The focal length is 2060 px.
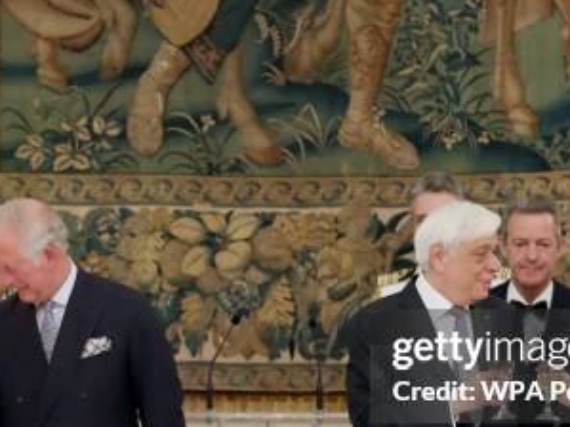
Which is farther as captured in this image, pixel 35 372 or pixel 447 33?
pixel 447 33

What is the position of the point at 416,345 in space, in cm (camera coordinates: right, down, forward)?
(38, 38, 593)

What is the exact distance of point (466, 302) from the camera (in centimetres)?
599

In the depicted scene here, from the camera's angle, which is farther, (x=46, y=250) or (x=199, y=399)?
(x=199, y=399)

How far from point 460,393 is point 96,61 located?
13.5ft

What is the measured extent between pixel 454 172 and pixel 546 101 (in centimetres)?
52

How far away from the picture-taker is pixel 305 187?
938cm

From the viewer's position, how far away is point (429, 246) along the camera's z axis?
19.6 feet

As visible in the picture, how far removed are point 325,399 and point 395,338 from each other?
3.26 m

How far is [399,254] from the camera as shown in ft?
30.5

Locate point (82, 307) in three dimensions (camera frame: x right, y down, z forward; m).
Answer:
(-0.59, 0.28, 6.05)

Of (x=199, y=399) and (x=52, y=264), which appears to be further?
(x=199, y=399)

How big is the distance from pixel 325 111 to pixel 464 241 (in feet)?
11.7

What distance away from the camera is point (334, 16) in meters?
9.43

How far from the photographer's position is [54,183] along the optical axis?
938 cm

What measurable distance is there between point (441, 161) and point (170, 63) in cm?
131

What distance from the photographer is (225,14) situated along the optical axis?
372 inches

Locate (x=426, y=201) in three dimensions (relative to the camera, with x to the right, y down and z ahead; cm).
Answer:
(52, -5, 758)

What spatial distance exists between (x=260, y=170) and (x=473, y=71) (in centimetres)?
107

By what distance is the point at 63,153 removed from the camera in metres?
9.41

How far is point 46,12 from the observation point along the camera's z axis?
944 centimetres
